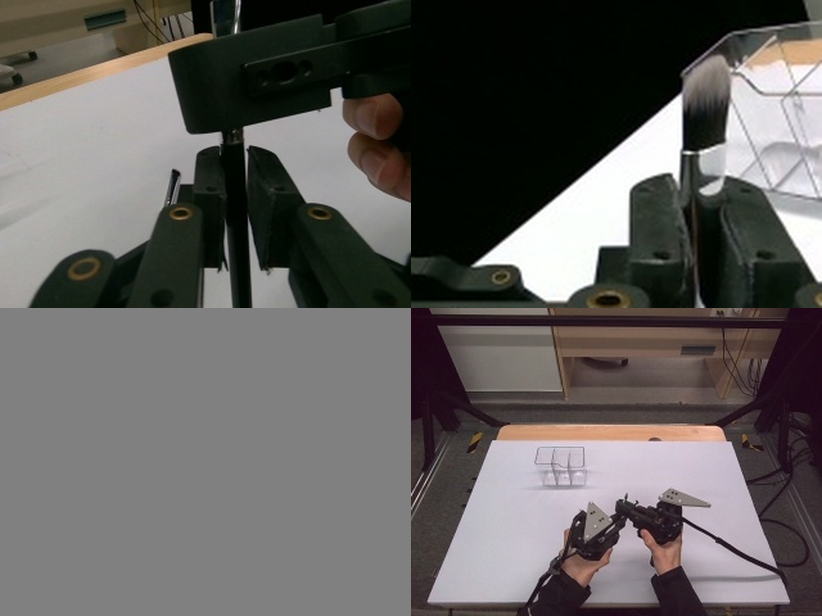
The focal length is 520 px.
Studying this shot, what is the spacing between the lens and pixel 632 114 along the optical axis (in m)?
1.273

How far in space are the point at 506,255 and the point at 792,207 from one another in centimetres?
27.9

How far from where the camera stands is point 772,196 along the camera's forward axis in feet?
1.218

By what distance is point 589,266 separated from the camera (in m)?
0.412

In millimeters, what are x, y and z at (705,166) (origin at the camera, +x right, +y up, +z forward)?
(17, -3, 98)

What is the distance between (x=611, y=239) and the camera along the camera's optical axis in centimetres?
43.1

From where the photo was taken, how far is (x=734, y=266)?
81 mm

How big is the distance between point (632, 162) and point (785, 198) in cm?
20.2

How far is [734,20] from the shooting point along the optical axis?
1.427 meters

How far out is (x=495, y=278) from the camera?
12.0 cm

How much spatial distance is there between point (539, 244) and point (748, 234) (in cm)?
41.9

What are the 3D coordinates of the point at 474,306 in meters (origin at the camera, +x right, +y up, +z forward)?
(-0.029, -0.031, 0.106)

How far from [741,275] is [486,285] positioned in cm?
6.1

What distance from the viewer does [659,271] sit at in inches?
3.09

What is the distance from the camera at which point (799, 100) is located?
29.6 cm

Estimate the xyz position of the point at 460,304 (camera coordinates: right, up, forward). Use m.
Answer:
(-0.032, -0.031, 0.107)

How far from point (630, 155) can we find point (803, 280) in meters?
0.476

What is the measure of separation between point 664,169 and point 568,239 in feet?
0.358
